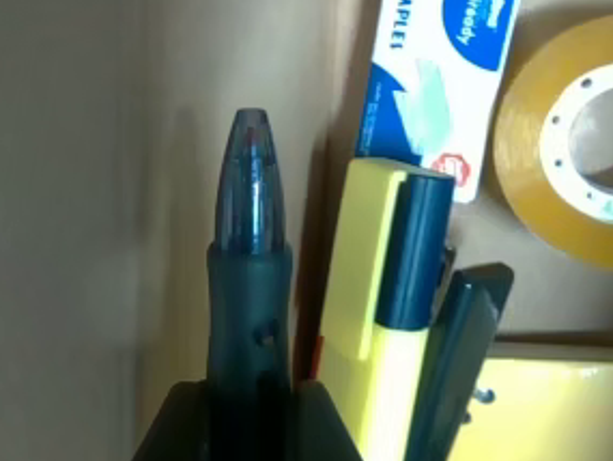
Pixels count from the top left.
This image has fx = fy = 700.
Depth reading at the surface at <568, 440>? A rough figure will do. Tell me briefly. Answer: From the lens, the surface at <568, 440> is about 0.17 metres away.
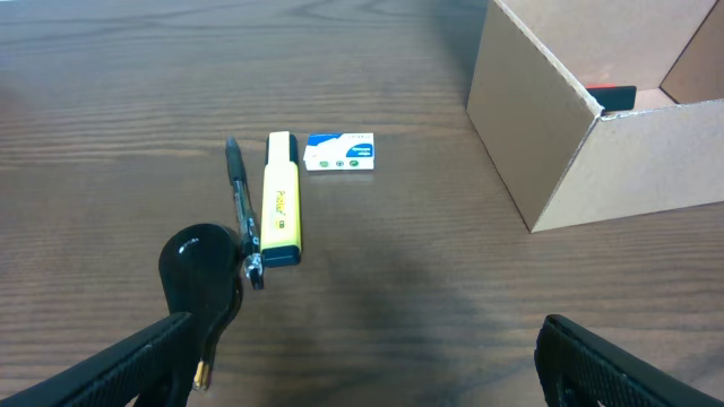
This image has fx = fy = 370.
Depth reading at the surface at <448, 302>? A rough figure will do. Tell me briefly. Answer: From the lens, the surface at <448, 302> is about 0.22 metres away.
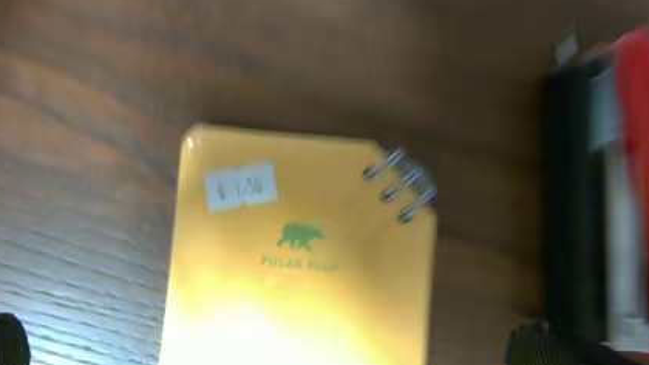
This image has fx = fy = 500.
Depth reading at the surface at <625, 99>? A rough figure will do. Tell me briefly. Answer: From the lens, the surface at <625, 99> is about 0.17 metres away.
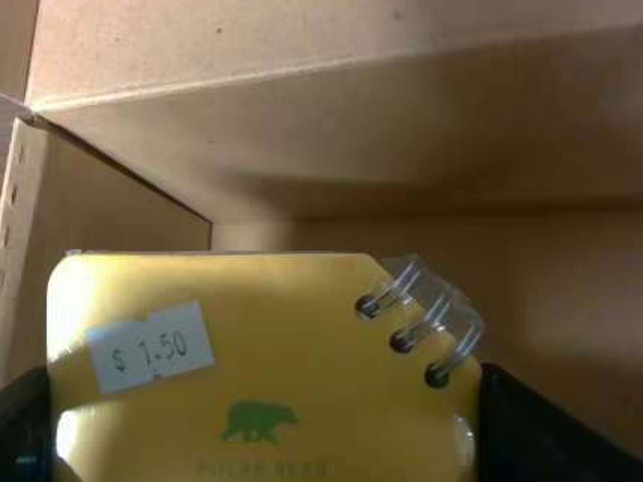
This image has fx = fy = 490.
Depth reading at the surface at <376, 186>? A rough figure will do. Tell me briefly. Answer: From the lens, the surface at <376, 186> is about 0.15 metres away.
